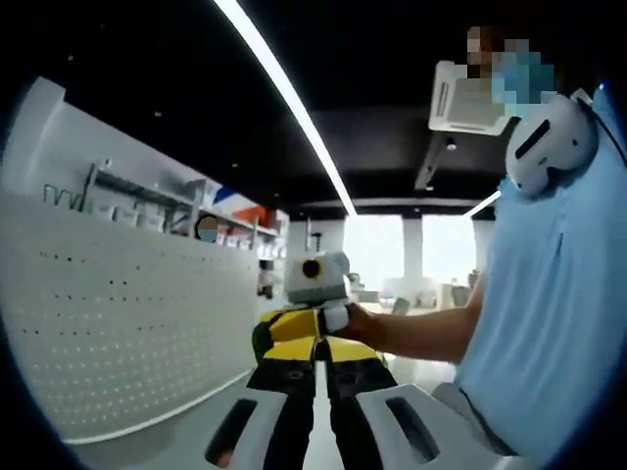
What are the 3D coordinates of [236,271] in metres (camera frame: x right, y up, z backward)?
(-0.203, -0.082, -0.498)

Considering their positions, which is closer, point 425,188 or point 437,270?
point 425,188

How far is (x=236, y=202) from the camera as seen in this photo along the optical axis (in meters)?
4.056

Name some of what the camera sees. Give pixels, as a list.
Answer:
- perforated white panel (118, 323)

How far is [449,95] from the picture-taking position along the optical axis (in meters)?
1.205

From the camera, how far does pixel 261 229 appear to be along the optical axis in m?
4.216

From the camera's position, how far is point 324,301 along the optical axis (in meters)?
0.246

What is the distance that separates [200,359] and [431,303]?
18.297 feet

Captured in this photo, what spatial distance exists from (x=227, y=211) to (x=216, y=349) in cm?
380.8

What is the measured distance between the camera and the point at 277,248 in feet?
16.190

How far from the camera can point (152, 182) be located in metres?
2.164

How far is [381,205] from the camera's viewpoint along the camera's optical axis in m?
5.274

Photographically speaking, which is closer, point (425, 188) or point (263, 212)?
point (425, 188)

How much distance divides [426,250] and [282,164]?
4165 millimetres

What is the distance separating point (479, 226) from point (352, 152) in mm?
4505

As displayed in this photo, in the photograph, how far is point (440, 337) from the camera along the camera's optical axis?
24.9 centimetres

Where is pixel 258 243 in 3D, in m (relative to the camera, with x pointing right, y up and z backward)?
(-1.270, -0.083, -4.404)

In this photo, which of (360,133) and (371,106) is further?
(360,133)
